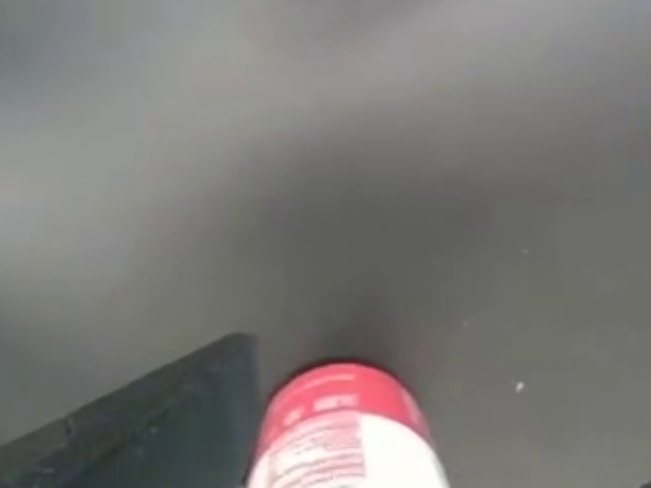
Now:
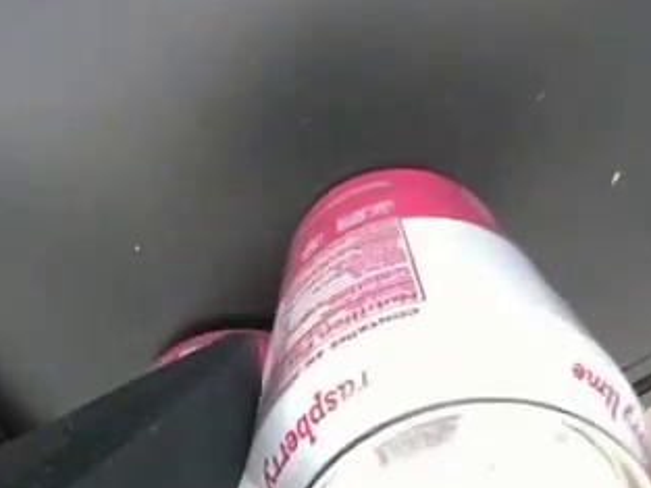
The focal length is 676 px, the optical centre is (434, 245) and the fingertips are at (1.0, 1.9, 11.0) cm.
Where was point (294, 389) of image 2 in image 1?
out of view
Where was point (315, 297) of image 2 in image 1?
[297, 458]
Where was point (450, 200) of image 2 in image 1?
[393, 401]
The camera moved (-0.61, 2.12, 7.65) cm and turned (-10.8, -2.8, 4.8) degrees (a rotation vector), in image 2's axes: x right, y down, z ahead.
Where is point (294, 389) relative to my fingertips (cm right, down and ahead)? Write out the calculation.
Match in image 1: out of view, so can't triangulate
Depth by eye ≈ 9.7 cm
Right of the camera = (x - centre x) × depth / focal length = (294 - 434) × 9.7 / 676 = -2.0 cm
Down from the camera = (y - centre y) × depth / focal length = (389 - 245) × 9.7 / 676 = 2.1 cm
Offset = (right, down, depth) - fingertips = (-2.0, 2.1, 9.7) - (1.0, 1.9, 11.0) = (-3.0, 0.2, -1.3) cm
Between the fingers? maybe
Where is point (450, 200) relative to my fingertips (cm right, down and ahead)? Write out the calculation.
Match in image 1: (393, 401)
Lens distortion: small
Without the rotation = (393, 401) rotated by (10.8, 2.8, -4.8) degrees = (434, 272)
Shift in y = 272 - 200 = 72 px
Pixels from centre = 272 - 245 = 27 px
Depth = (focal length × move down - pixels from centre × move ahead) / shift = (676 × 2.12 - 27 × 7.65) / 72 = (1433.12 - 206.55) / 72 = 1226.57 / 72 = 17.0 cm
Right of the camera = (x - centre x) × depth / focal length = (450 - 434) × 17.0 / 676 = 0.4 cm
Down from the camera = (y - centre y) × depth / focal length = (200 - 245) × 17.0 / 676 = -1.1 cm
Offset = (right, down, depth) - fingertips = (0.4, -1.1, 17.0) - (1.0, 1.9, 11.0) = (-0.6, -3.0, 6.0) cm
Between the fingers? no
